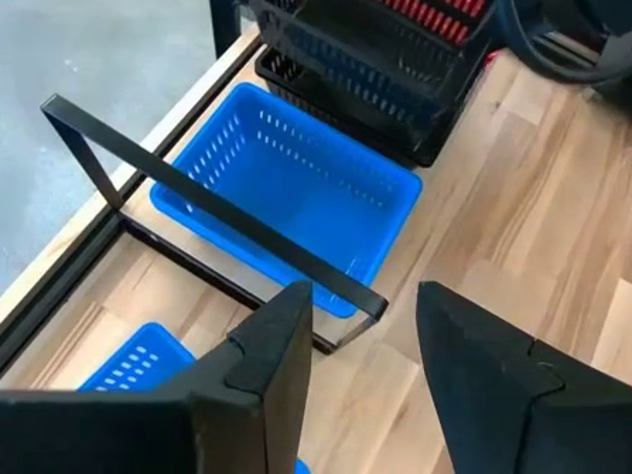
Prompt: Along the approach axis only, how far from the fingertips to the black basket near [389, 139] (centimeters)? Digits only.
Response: 27

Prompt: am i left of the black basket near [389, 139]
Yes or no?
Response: Yes.

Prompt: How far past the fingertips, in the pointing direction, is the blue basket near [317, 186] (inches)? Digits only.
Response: 11

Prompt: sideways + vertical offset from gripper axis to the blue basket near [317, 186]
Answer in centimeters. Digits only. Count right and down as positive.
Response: -2, 4

